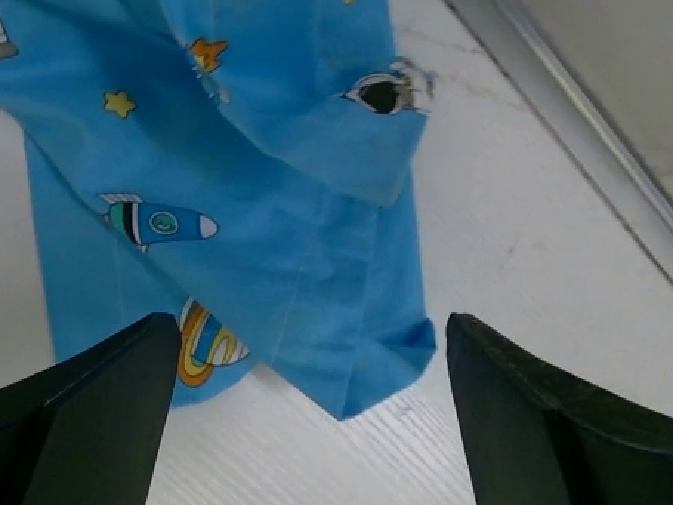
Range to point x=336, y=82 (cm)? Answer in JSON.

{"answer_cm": 24.7}

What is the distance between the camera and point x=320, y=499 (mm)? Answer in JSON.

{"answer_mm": 253}

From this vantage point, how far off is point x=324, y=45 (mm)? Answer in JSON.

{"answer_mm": 251}

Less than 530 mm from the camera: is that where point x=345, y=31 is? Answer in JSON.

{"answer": true}

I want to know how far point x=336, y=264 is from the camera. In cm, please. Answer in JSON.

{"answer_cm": 23.7}

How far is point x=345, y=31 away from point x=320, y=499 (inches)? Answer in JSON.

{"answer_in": 8.2}

